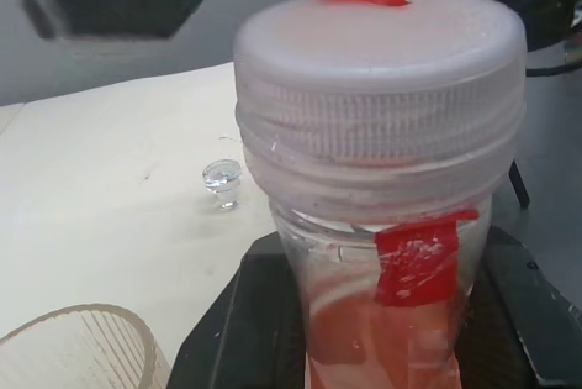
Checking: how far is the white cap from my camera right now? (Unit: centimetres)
In this image, the depth of the white cap is roughly 5.2 cm.

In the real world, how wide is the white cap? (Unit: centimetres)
The span of the white cap from edge to edge is 3.5 cm.

